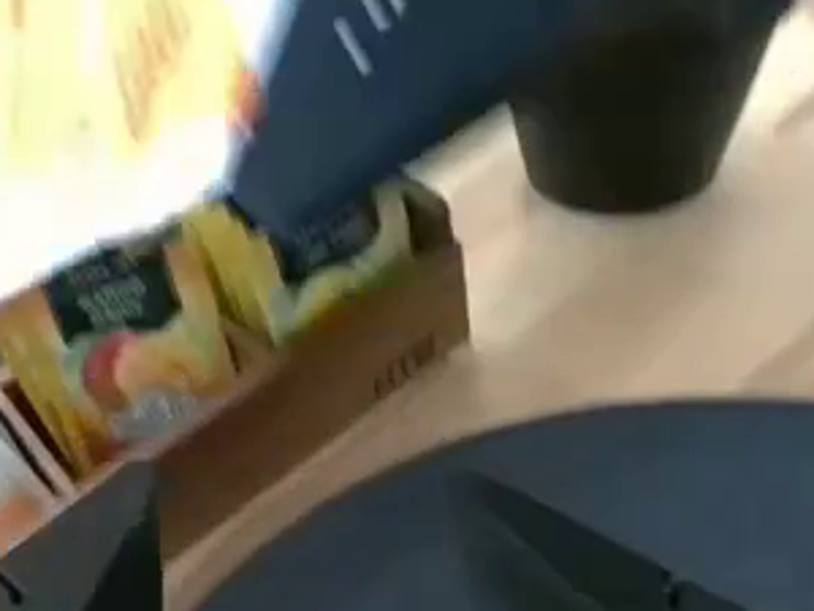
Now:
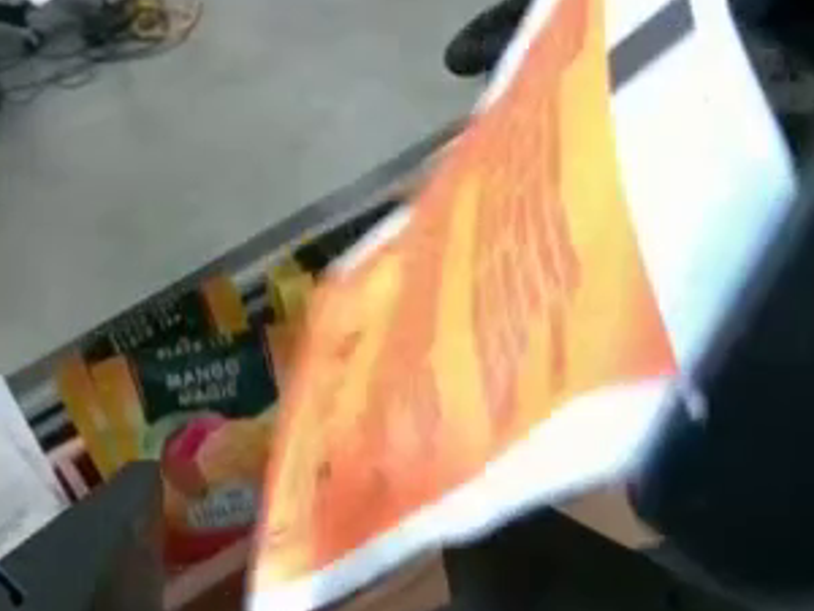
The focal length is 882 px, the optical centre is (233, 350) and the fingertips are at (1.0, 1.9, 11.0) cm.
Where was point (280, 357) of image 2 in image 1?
[181, 274]
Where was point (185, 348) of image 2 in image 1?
[92, 271]
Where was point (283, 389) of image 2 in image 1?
[185, 303]
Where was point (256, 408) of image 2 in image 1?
[160, 320]
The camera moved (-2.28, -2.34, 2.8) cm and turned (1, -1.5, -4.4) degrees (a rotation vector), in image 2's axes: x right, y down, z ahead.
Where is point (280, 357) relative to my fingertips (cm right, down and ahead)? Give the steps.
In image 1: (181, 274)
Lens distortion: small
Without the rotation = (181, 274) rotated by (-1, 1.5, 4.4) degrees = (210, 287)
Parallax in x = 210 - 280 = -70 px
Pixels from centre = 210 - 233 = -23 px
Depth = (focal length * move right - pixels from centre * move ahead) / parallax = (882 * (-2.28) - (-23) * 2.8) / (-70) = (-2010.96 - (-64.4)) / (-70) = -1946.56 / (-70) = 27.8 cm
Right of the camera = (x - centre x) * depth / focal length = (280 - 233) * 27.8 / 882 = 1.5 cm
Down from the camera = (y - centre y) * depth / focal length = (357 - 350) * 27.8 / 882 = 0.2 cm
From the fingertips = (right, down, depth) - fingertips = (1.5, 0.2, 27.8) - (1.0, 1.9, 11.0) = (0.5, -1.7, 16.8) cm
Between the fingers? no
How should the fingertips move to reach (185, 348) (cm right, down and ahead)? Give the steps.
In image 1: (92, 271)
Lens distortion: small
Without the rotation = (92, 271) rotated by (-1, 1.5, 4.4) degrees = (122, 277)
Parallax in y = 277 - 348 = -71 px
Pixels from centre = 277 - 350 = -73 px
Depth = (focal length * move down - pixels from centre * move ahead) / parallax = (882 * (-2.34) - (-73) * 2.8) / (-71) = (-2063.88 - (-204.4)) / (-71) = -1859.48 / (-71) = 26.2 cm
Right of the camera = (x - centre x) * depth / focal length = (185 - 233) * 26.2 / 882 = -1.4 cm
Down from the camera = (y - centre y) * depth / focal length = (348 - 350) * 26.2 / 882 = -0.1 cm
From the fingertips = (right, down, depth) - fingertips = (-1.4, -0.1, 26.2) - (1.0, 1.9, 11.0) = (-2.4, -2.0, 15.2) cm
Between the fingers? no
